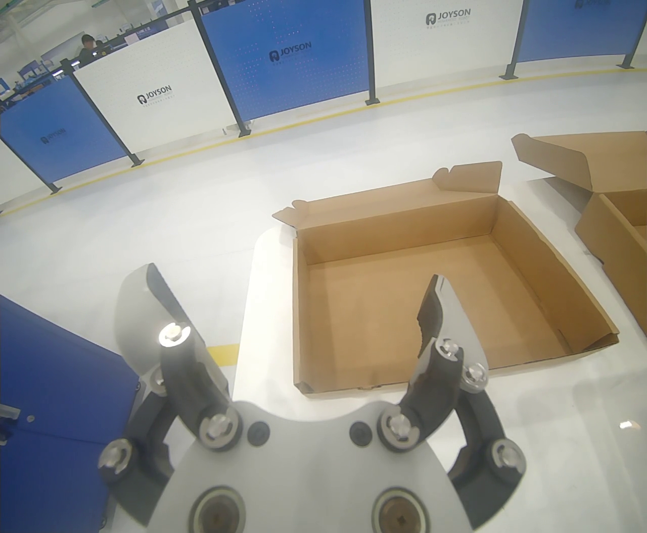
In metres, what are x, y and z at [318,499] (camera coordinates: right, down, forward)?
(0.001, 0.050, 0.049)

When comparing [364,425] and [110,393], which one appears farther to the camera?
[110,393]

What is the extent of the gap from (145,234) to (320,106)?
242.4 cm

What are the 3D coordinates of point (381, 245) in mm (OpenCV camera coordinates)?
(109, -34, 394)

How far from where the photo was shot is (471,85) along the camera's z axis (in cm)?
257.5

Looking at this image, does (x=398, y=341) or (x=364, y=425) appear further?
(x=398, y=341)

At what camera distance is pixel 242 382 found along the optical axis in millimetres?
315

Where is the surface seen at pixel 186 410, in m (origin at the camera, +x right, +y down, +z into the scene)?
(-0.037, 0.042, 0.068)

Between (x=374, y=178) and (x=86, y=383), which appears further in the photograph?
(x=374, y=178)

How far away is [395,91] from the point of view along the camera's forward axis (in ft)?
9.024

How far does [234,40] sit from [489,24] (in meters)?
2.552

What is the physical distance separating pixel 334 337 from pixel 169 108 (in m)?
3.602

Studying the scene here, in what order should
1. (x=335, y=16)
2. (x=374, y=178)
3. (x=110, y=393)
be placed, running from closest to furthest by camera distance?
(x=110, y=393), (x=374, y=178), (x=335, y=16)

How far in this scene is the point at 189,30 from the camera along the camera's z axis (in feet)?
7.223

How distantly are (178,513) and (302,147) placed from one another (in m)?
2.679

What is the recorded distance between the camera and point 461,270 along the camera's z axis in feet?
1.158

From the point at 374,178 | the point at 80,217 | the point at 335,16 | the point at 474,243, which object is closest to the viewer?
the point at 474,243

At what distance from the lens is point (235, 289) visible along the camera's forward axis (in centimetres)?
143.3

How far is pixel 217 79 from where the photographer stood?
8.452 ft

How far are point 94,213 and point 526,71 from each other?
5.138 m

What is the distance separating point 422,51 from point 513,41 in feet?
3.156

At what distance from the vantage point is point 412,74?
2.581m

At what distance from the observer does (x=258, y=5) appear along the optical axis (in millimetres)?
2058
